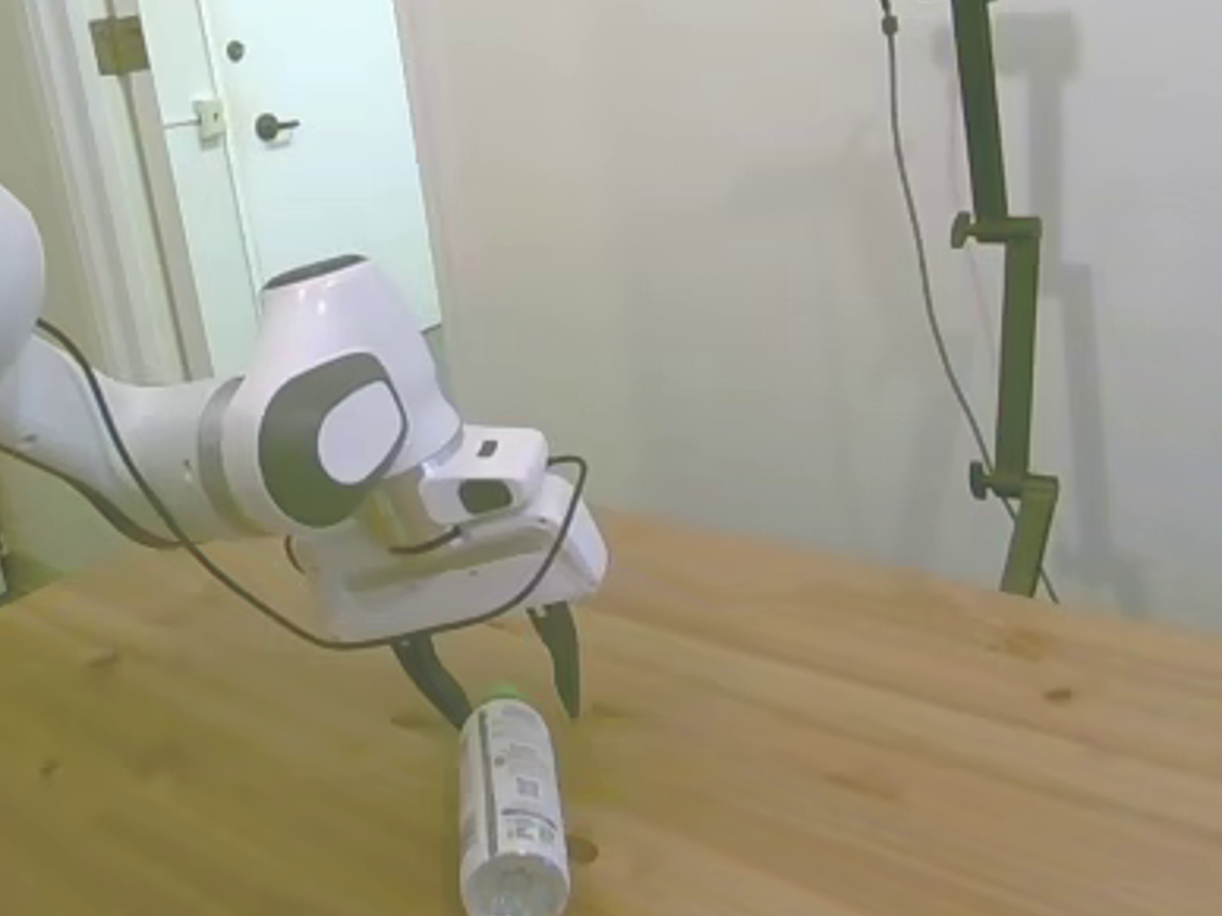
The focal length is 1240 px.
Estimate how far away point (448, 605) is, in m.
0.808
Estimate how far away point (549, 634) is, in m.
0.808
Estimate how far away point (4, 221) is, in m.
0.529
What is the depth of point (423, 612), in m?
0.814
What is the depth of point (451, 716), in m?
0.853
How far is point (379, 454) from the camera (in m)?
0.694
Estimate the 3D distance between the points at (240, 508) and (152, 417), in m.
0.087
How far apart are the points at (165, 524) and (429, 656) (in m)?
0.222
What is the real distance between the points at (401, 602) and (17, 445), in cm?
27.4
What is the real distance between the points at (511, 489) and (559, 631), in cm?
12.0
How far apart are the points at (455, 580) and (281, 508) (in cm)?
17.8
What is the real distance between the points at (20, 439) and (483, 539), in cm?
28.4
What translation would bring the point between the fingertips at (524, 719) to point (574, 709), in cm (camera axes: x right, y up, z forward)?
3.3, 1.5, -2.7
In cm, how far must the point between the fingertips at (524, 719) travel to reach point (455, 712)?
4.8
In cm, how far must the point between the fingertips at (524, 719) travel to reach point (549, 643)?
7.9
